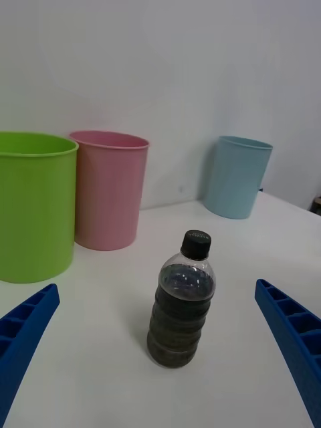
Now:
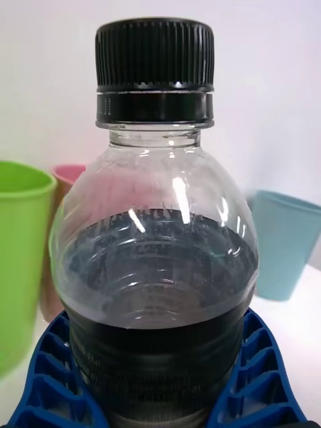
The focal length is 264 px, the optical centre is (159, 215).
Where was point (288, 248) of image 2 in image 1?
[243, 178]
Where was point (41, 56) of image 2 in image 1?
[43, 50]
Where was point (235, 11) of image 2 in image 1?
out of view
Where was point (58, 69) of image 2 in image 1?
[56, 59]
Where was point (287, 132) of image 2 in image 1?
[238, 85]
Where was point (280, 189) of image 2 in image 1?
[237, 133]
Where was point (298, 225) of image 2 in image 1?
[249, 159]
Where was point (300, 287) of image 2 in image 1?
[258, 210]
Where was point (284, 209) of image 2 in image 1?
[238, 149]
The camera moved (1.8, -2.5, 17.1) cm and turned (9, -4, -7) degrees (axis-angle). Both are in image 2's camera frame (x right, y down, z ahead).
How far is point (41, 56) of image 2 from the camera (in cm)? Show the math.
Same point in image 1: (43, 50)
Lens distortion: small
Corrected for the turn = (43, 50) rotated by (-9, 4, 7) degrees = (89, 96)
Shift in x = 89 - 41 = 48 px
Pixels from centre = 89 - 159 = -70 px
Depth = (focal length * move right - pixels from centre * move ahead) / shift = (264 * 1.8 - (-70) * 17.1) / 48 = (475.2 - (-1197)) / 48 = 1672.2 / 48 = 34.8 cm
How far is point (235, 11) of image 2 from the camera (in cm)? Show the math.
Same point in image 1: out of view, so can't triangulate
Depth by eye ≈ 45.5 cm
